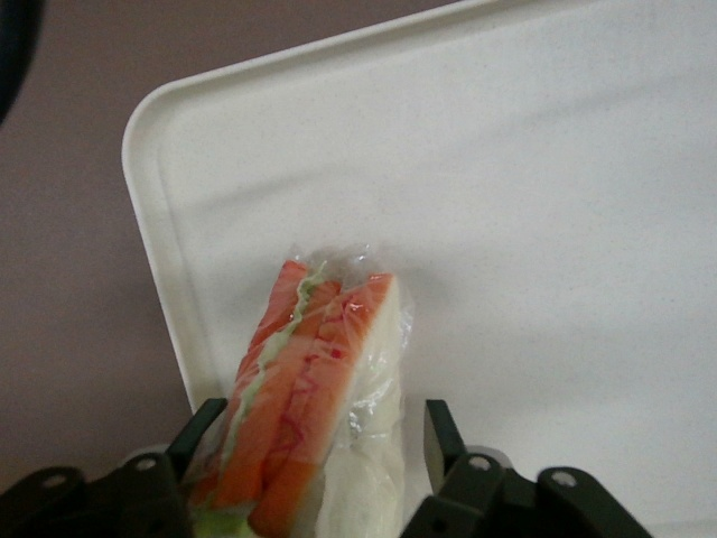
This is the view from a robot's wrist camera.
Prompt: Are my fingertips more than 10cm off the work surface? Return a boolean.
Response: False.

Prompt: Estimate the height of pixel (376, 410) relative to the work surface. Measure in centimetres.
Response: 5

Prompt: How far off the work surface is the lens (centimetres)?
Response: 20

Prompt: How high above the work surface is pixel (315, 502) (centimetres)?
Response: 10

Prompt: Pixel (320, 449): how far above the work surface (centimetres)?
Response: 9

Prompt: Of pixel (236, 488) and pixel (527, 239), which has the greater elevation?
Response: pixel (236, 488)

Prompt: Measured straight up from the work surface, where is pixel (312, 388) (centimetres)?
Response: 7

